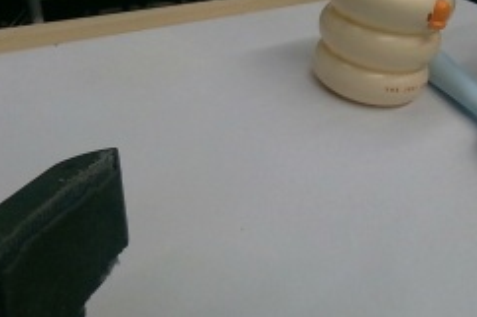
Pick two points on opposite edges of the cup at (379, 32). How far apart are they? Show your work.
True size ≈ 9.4 cm
Opposite edges: (320, 21), (438, 44)
Size in pixels = √((438 - 320)² + (44 - 21)²) = 120 px
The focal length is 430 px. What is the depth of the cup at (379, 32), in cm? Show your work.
Distance = focal length × true size / size in pixels = 430 × 9.4 / 120 = 33.7 cm
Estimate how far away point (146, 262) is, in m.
0.201
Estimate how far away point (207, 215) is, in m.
0.231
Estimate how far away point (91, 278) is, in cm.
7.3
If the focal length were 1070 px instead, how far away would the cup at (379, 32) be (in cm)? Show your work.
Distance = focal length × true size / size in pixels = 1070 × 9.4 / 120 = 83.8 cm
